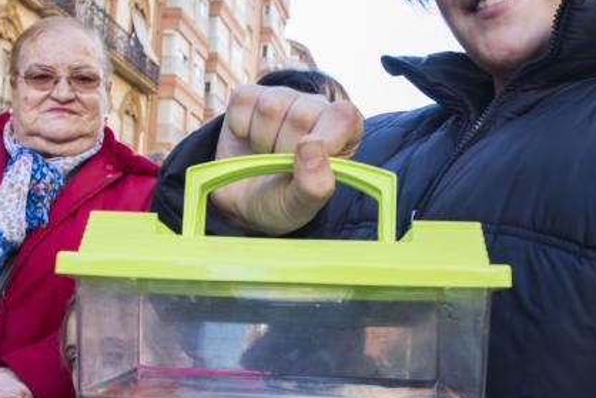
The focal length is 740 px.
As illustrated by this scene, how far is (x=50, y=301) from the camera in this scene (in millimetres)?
2193

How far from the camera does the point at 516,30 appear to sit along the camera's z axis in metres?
1.15

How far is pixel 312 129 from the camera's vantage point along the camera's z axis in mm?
952

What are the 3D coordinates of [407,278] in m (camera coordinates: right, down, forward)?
(0.10, 0.07, 0.66)

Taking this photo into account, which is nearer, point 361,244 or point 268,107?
point 361,244

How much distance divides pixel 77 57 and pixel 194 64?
2772 cm

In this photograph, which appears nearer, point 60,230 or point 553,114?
point 553,114

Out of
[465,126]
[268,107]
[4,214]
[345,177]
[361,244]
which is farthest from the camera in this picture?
[4,214]

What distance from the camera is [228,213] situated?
3.63 ft

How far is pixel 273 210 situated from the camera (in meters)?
1.00

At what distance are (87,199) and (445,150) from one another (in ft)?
4.65

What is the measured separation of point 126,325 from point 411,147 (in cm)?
75

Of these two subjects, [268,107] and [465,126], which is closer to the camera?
[268,107]

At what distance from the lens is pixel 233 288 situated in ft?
2.29

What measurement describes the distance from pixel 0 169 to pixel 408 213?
168cm

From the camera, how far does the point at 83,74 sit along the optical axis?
252 cm

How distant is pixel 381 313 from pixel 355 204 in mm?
499

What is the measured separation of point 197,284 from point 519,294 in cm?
42

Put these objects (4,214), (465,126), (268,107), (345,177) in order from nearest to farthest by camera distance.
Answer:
(345,177) < (268,107) < (465,126) < (4,214)

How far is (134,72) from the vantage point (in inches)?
932

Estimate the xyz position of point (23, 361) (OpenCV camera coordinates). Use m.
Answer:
(-0.75, 0.45, 2.03)

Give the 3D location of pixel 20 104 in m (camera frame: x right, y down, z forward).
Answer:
(-0.91, -0.30, 2.48)

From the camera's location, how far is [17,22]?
60.3ft
